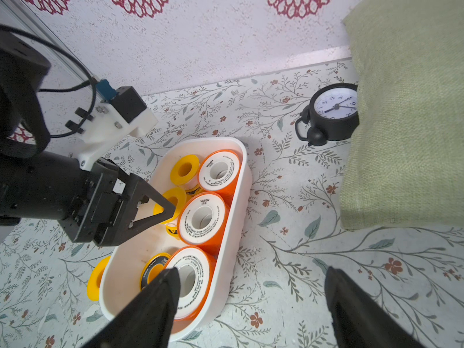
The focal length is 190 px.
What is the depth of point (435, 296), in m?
0.19
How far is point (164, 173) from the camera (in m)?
0.33
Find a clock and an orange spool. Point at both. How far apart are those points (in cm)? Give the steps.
Clock: at (330, 114), depth ≈ 31.8 cm
Orange spool: at (219, 169), depth ≈ 31.4 cm
Difference across the image ≈ 19.8 cm
Depth difference = 31.8 - 31.4 = 0.4 cm
Straight-line distance = sqrt(difference across the image^2 + depth difference^2) = sqrt(19.8^2 + 0.4^2) = 19.8 cm
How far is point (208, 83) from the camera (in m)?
0.61
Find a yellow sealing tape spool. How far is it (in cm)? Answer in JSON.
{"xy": [92, 289], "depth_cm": 29.0}
